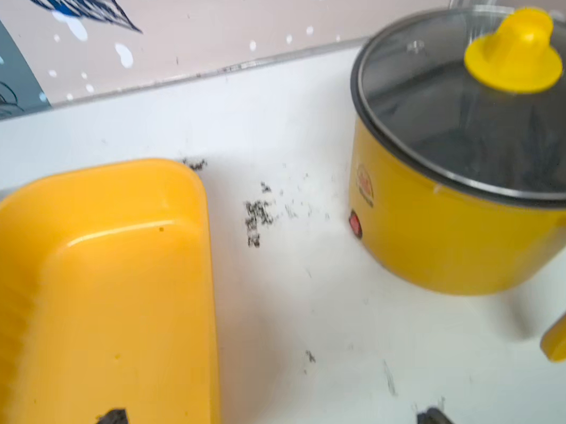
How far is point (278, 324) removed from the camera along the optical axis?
263 mm

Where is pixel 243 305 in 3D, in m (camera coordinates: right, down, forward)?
(-0.031, 0.067, 0.273)

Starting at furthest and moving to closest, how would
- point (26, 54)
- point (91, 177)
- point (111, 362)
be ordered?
point (26, 54), point (91, 177), point (111, 362)

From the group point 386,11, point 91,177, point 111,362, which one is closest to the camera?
point 111,362

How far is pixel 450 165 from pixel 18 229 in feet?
0.972

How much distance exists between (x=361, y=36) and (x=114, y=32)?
12.90 inches

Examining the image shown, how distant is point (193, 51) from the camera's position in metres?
0.473

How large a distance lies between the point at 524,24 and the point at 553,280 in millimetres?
182

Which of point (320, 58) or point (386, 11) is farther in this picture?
point (386, 11)

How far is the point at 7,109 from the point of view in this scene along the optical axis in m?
0.460

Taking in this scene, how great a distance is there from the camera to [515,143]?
18.5cm

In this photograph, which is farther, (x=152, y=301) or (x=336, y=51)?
(x=336, y=51)

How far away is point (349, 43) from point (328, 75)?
9.9 centimetres

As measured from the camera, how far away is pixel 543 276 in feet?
0.915

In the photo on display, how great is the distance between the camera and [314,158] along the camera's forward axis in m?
0.363

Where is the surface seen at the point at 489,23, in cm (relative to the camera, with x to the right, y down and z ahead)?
(13.5, -11.5, 24.2)

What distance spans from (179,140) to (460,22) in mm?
276

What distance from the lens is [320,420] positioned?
0.226 m

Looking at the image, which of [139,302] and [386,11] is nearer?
[139,302]

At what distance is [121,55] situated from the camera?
1.488 ft

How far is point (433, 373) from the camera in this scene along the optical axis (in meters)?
0.241

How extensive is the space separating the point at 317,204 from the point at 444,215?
0.468ft

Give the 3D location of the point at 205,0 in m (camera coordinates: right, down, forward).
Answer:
(-0.095, -0.238, 0.437)
